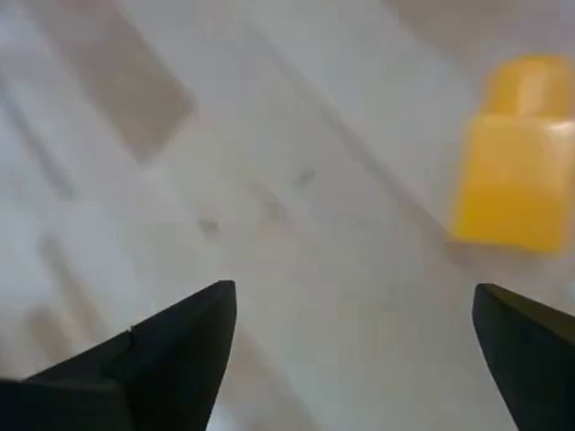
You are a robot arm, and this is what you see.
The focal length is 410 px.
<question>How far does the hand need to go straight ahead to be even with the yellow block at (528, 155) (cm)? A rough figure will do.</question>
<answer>approx. 2 cm</answer>
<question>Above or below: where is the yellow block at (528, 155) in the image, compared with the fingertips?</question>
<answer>above</answer>
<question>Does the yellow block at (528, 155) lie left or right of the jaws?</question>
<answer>right</answer>
